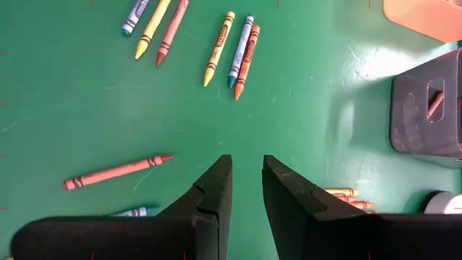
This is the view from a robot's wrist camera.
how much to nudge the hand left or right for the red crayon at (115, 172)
Left 11.0 centimeters.

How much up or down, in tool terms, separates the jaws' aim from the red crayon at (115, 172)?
Down 5.1 centimeters.

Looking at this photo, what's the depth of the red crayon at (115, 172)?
20.3 centimeters.

